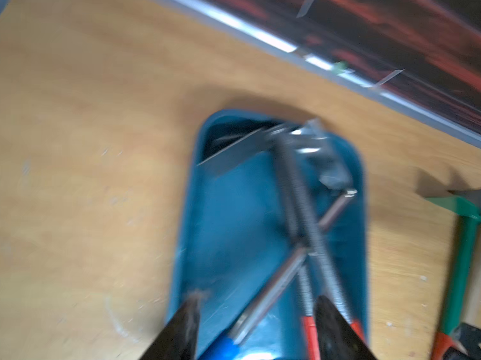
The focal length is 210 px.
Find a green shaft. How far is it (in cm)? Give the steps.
Pixel: (456, 288)
Opposite edges: (447, 334), (470, 216)
Size in the image = √((470 − 447)² + (334 − 216)²) = 120 px
Actual size ≈ 22.0 cm
Depth = focal length × actual size / size in the image = 210 × 22.0 / 120 = 38.5 cm
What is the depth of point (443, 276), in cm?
42.8
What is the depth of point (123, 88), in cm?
31.4
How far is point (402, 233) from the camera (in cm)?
41.5
